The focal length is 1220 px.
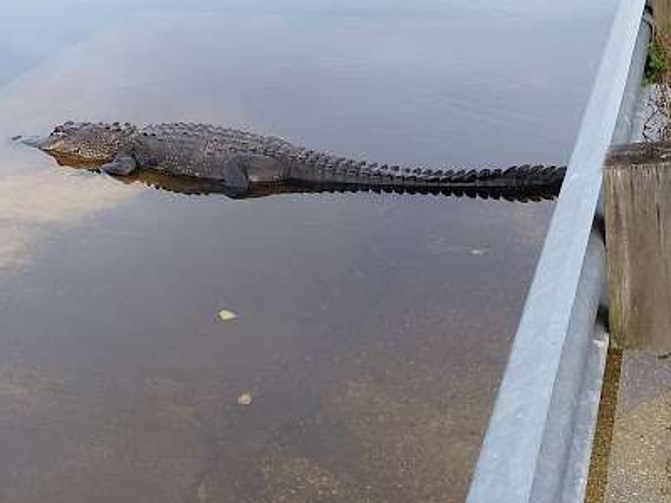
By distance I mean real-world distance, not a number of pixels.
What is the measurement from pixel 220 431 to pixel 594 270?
5.96 feet

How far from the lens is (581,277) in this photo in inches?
127

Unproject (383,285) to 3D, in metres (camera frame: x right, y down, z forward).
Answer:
(0.22, 0.17, 5.87)

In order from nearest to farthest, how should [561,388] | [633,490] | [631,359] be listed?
[561,388] < [633,490] < [631,359]

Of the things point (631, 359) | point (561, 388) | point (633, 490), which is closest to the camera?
point (561, 388)

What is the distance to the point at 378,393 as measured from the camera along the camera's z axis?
192 inches

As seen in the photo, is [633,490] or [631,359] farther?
[631,359]

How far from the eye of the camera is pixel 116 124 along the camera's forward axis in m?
7.91

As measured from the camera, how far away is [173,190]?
737cm

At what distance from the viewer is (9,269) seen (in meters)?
6.14

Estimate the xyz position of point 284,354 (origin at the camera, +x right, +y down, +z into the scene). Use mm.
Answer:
(-222, 442, 5233)

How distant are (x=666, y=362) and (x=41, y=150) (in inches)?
185

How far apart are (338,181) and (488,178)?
85 cm

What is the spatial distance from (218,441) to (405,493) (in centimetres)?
78

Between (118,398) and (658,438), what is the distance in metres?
2.09

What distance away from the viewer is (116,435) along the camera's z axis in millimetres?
4659

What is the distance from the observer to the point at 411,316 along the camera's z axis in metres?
5.52

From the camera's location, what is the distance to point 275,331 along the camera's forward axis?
5450mm

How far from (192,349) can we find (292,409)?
0.72 m

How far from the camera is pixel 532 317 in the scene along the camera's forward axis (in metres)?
2.77

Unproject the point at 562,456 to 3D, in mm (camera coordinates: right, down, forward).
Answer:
(446, 409, 2484)

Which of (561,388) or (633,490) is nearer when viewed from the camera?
(561,388)
